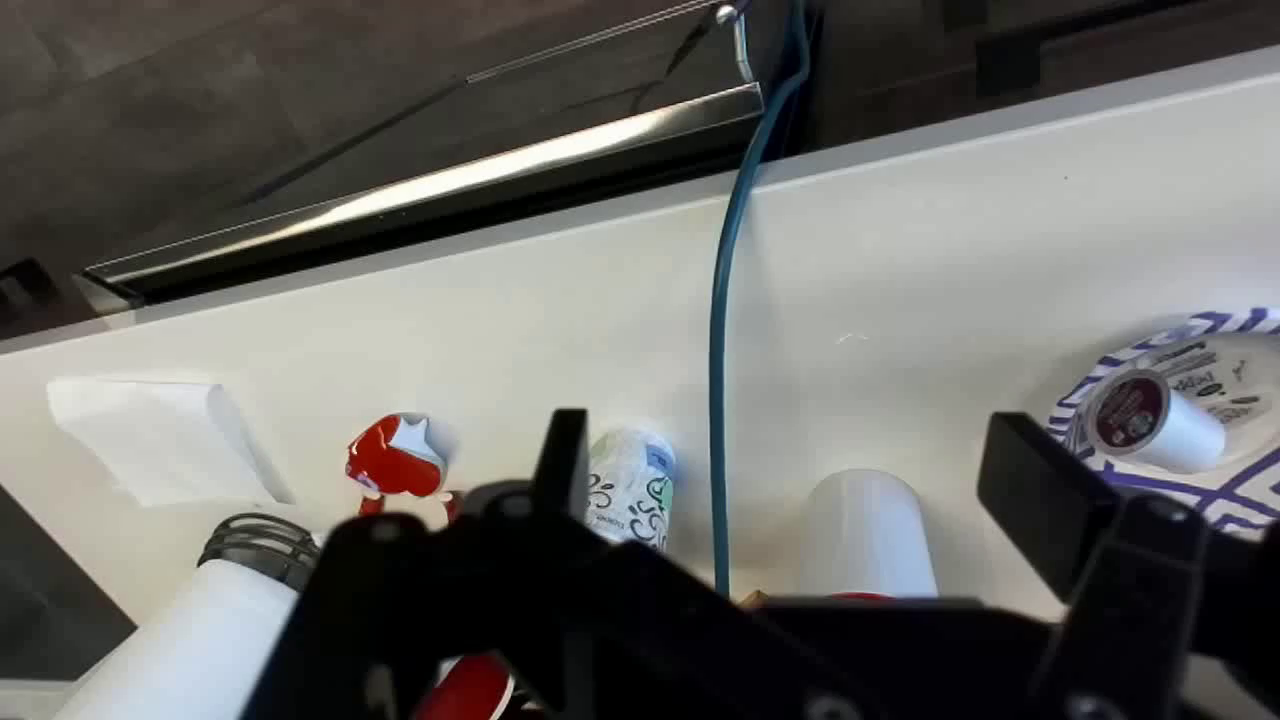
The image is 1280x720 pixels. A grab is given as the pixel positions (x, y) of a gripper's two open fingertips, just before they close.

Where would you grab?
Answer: [[350, 431], [453, 472]]

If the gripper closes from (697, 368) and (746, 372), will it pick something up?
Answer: Yes

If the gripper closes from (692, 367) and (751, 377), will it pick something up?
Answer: Yes

